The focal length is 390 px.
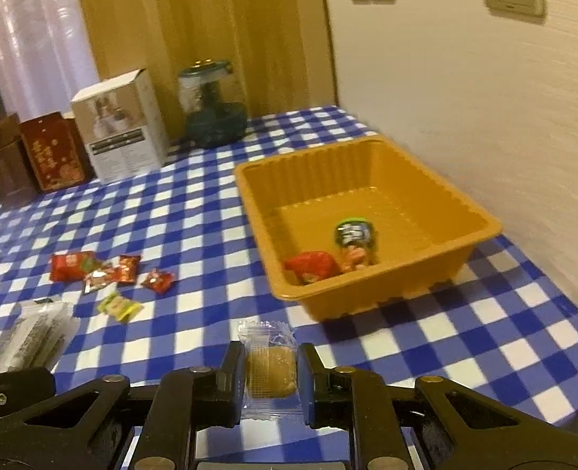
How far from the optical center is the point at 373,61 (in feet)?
2.161

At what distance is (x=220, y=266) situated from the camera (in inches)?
17.80

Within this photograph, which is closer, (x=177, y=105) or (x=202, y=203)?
(x=202, y=203)

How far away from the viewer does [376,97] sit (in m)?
0.693

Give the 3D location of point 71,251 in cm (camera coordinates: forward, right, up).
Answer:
(54.0, -32.8, -2.1)

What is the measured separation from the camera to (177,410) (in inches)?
2.87

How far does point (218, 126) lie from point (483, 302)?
58.1cm

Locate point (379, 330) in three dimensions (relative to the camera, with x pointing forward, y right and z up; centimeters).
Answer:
(33.7, 8.0, -8.3)

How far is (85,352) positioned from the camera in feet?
1.180

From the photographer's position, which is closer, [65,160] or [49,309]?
[49,309]

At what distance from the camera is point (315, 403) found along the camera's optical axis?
8.9 cm

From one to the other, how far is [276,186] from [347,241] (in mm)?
152

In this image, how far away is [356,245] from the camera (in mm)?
413

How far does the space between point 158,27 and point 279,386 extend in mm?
811

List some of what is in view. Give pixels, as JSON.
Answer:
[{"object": "small clear-wrapped brown biscuit", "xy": [269, 370]}]

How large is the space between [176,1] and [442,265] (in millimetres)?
722

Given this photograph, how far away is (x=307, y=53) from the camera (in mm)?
825

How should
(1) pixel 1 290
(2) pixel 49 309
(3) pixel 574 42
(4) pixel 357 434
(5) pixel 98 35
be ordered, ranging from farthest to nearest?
(5) pixel 98 35
(1) pixel 1 290
(3) pixel 574 42
(2) pixel 49 309
(4) pixel 357 434
